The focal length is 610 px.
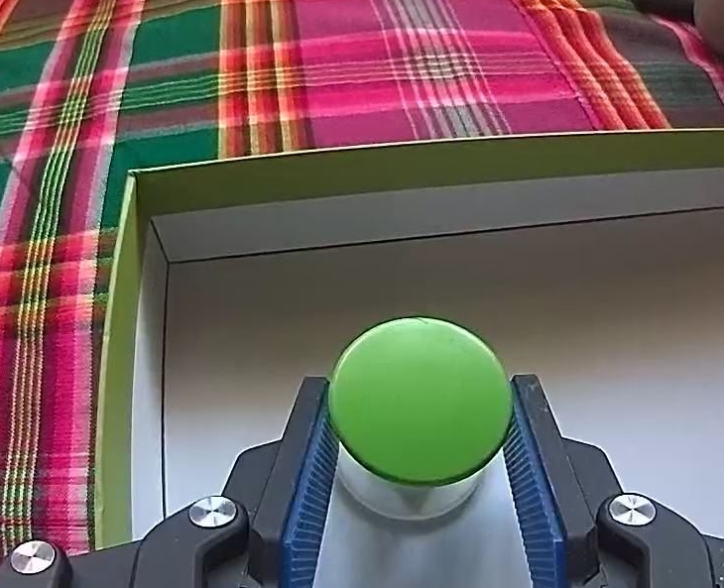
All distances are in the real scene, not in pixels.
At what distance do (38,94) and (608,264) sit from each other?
8.24 inches

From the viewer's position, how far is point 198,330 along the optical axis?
0.149 meters

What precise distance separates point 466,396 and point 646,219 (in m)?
0.097

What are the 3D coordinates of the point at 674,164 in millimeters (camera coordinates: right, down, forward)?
(86, -35, 151)

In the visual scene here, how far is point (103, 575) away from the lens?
0.074 m

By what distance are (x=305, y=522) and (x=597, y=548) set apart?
0.042m

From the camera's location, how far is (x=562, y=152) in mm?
143

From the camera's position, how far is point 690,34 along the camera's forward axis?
230 mm

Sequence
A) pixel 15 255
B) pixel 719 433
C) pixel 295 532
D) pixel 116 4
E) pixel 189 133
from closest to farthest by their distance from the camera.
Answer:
pixel 295 532
pixel 719 433
pixel 15 255
pixel 189 133
pixel 116 4

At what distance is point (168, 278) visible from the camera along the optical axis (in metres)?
0.157

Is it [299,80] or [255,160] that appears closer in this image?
[255,160]

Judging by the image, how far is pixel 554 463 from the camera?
8.9cm

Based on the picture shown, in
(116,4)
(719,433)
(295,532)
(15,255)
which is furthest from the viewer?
(116,4)

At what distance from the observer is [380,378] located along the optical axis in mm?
111

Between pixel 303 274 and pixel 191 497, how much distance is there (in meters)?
0.064

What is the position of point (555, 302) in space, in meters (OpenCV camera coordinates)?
(0.050, 0.003, 0.154)

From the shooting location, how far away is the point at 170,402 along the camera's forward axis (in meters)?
0.138

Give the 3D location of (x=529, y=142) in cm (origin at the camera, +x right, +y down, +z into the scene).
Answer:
(4.0, -3.6, 14.0)

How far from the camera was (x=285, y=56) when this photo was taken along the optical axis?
8.28 inches

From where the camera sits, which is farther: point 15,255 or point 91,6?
point 91,6

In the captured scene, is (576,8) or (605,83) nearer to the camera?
(605,83)

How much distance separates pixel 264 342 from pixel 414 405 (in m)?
0.052

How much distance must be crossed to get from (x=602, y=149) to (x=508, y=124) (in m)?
0.054
